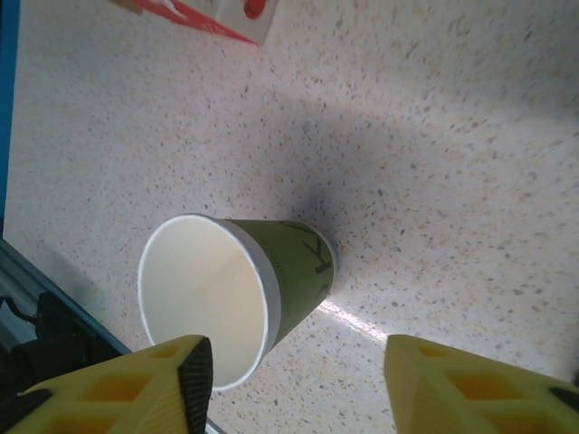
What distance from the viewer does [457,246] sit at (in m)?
0.212

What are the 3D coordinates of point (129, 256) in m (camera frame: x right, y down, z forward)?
(-0.172, 0.038, 0.376)

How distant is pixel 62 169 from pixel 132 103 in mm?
154

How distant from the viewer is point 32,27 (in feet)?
1.450

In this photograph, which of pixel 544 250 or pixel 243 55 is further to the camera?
pixel 243 55

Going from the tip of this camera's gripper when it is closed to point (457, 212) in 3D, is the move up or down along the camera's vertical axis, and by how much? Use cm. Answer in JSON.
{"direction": "up", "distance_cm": 4.0}

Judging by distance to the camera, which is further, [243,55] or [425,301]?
[243,55]

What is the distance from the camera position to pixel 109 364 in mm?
73

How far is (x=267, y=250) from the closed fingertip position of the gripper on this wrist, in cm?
7.8

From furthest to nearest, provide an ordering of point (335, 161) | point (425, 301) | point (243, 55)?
point (243, 55)
point (335, 161)
point (425, 301)

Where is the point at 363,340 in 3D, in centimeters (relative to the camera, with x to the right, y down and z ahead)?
(5.1, 8.4, 24.8)

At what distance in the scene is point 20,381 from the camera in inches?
13.54

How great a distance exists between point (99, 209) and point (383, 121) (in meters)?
0.329

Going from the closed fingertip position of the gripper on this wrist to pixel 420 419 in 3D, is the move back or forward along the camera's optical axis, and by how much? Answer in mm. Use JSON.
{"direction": "back", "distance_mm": 25}

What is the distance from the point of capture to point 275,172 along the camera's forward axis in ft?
0.898

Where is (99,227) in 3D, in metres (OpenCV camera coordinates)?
(-0.218, 0.008, 0.401)

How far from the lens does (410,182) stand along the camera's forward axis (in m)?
0.223

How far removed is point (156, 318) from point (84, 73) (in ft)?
1.102

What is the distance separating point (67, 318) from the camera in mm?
436

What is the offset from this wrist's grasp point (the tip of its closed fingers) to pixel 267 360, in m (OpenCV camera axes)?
(-0.021, 0.081, 0.200)

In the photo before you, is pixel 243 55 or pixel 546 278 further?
pixel 243 55

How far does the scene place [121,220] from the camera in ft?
1.240

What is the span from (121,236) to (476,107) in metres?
0.350

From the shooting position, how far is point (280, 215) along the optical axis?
0.275m

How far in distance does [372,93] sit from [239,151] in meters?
0.116

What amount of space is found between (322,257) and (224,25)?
0.544 ft

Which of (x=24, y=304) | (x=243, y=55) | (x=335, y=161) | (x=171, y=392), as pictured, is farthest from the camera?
(x=24, y=304)
